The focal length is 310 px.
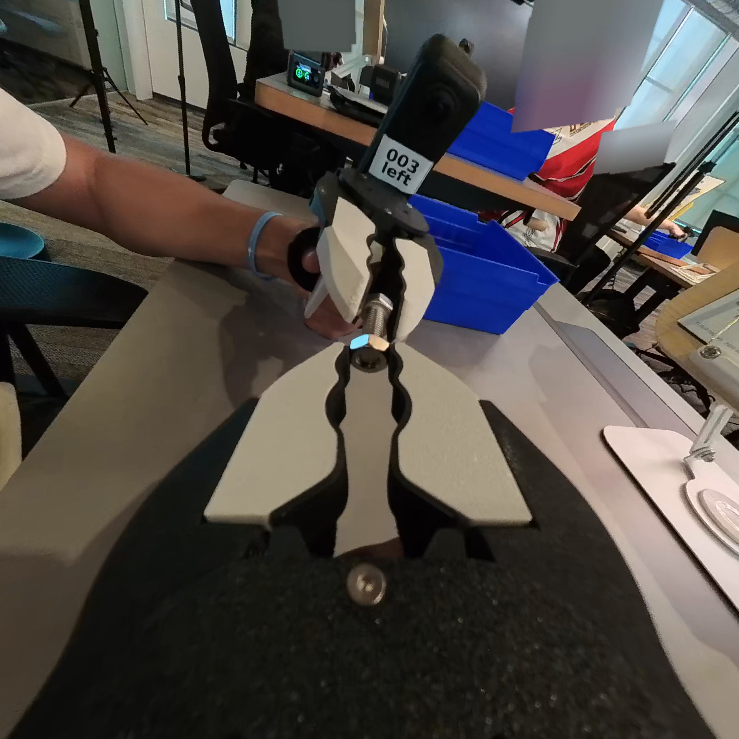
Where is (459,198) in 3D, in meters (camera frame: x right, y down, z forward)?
(0.213, -0.406, 0.734)

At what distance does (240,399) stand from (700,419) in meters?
0.65

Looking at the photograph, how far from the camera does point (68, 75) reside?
2.99 m

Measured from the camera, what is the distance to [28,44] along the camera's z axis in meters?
2.81

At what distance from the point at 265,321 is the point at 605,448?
1.310 feet

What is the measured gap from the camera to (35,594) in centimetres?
14.0

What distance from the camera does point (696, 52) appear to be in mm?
3974

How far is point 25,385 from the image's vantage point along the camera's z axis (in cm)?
73.1

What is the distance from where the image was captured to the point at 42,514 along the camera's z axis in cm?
16.0

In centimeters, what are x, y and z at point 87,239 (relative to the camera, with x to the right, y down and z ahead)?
(-135.7, -62.5, 149.2)

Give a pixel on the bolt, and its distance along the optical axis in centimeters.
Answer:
(373, 316), 14.5 centimeters

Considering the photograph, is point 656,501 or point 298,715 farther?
point 656,501

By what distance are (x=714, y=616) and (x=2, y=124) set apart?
690 mm

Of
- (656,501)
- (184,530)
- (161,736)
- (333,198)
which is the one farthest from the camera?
(656,501)

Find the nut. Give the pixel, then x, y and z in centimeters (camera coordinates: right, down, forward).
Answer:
(366, 341), at (-0.1, -1.2, 13.0)

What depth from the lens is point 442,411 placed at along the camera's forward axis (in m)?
0.09

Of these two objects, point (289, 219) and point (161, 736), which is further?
point (289, 219)

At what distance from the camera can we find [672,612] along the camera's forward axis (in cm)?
22.9

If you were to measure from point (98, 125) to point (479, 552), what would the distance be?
4.01m
